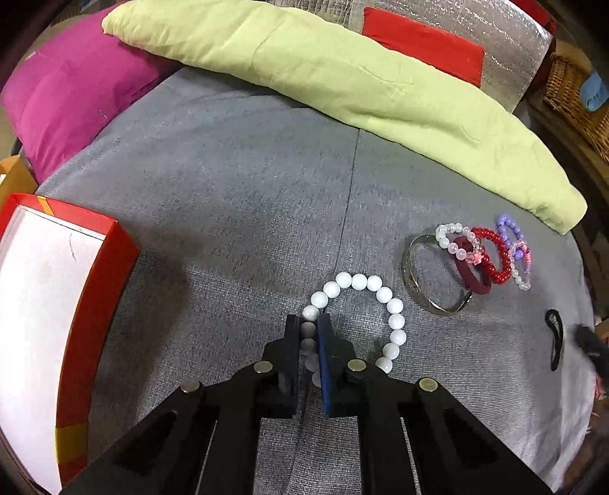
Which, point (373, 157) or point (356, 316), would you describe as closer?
point (356, 316)

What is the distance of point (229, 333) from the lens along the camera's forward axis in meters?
0.108

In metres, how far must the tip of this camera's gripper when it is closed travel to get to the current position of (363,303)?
0.036

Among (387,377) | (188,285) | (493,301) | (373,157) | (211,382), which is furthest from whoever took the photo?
(373,157)

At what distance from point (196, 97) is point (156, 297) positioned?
25.4 centimetres

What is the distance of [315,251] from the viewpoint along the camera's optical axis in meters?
0.140

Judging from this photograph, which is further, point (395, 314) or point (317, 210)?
point (317, 210)

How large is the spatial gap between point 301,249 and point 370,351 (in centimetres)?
7.1

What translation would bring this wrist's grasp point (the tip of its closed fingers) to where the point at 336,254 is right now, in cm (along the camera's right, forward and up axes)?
(2.0, 1.0, 3.9)

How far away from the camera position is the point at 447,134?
8.37 inches

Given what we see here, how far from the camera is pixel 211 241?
0.132 m

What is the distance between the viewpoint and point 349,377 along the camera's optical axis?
72 mm

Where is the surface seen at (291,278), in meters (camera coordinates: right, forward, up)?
(-0.007, 0.129, -0.010)

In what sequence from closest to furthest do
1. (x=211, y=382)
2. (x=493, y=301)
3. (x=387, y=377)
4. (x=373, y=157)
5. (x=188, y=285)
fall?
(x=387, y=377) → (x=211, y=382) → (x=188, y=285) → (x=493, y=301) → (x=373, y=157)

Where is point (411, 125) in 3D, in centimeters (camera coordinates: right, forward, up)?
(12.4, 21.5, 15.5)

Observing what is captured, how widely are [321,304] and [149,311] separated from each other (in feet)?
0.309

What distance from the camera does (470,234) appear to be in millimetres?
152

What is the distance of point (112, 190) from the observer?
0.137 m

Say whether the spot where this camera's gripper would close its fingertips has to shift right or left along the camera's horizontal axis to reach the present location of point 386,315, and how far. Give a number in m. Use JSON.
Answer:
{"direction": "right", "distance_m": 0.048}

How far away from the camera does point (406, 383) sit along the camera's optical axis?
0.069m

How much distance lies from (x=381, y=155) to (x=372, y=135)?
3.9 centimetres

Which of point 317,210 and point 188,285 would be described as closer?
point 188,285

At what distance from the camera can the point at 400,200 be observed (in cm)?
17.5

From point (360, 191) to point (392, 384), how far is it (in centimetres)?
14.3

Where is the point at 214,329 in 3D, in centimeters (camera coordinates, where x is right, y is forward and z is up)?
(-4.5, 10.8, -3.5)

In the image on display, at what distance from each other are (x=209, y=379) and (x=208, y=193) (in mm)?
118

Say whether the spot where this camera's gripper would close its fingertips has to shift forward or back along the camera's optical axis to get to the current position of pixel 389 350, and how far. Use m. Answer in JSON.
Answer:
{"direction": "back", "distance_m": 0.018}
